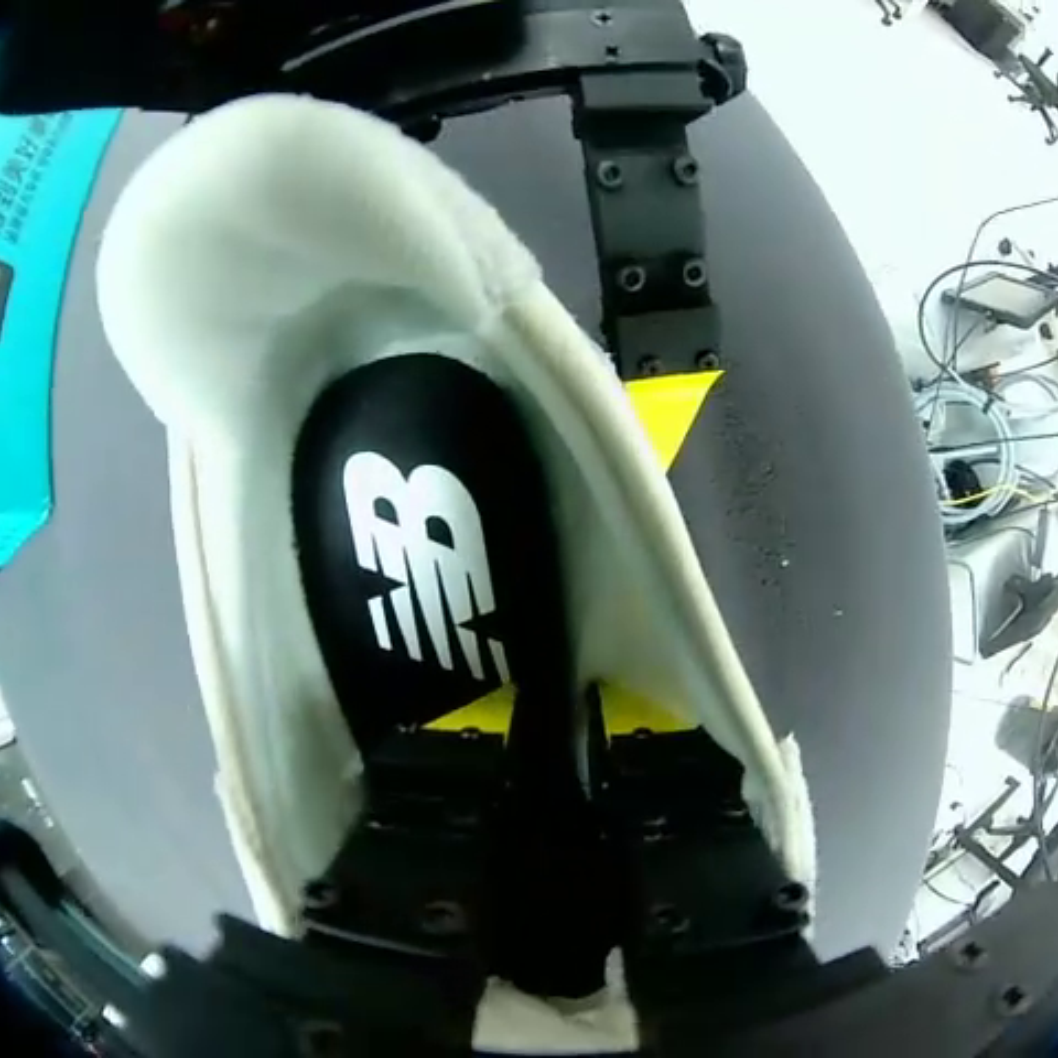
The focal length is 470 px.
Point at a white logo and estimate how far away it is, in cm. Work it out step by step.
Location: (417, 530)
Opposite edges: (386, 575), (486, 556)
Size in the image = √((486 − 386)² + (575 − 556)²) = 102 px
Physical size ≈ 2.2 cm
Distance = focal length × physical size ÷ size in the image = 470 × 2.2 ÷ 102 = 10.1 cm
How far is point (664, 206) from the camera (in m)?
0.071
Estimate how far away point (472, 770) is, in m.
0.070
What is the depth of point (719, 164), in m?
0.133
